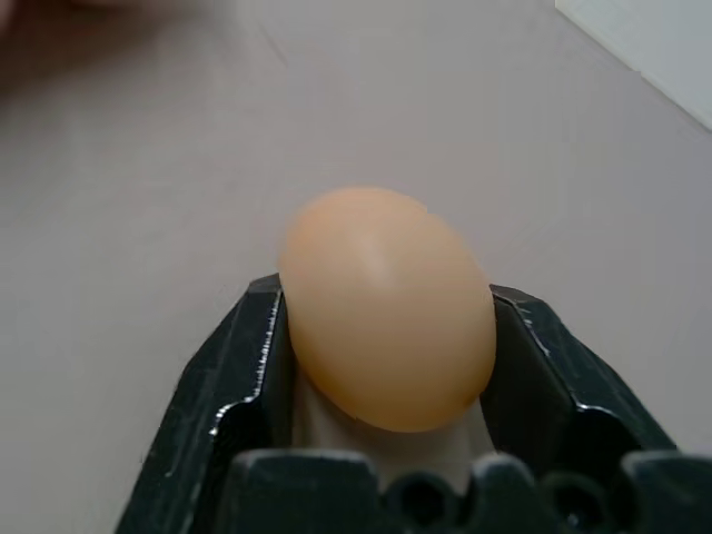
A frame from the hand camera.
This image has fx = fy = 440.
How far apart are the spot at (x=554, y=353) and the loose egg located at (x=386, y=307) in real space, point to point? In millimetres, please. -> 27
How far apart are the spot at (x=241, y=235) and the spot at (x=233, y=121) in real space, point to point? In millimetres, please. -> 39
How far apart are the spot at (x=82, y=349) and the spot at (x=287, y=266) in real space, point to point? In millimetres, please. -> 47
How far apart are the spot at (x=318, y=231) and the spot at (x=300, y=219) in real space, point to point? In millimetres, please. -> 10
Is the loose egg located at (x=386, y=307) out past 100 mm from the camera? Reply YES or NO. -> NO
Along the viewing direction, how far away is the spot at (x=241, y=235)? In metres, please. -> 0.111
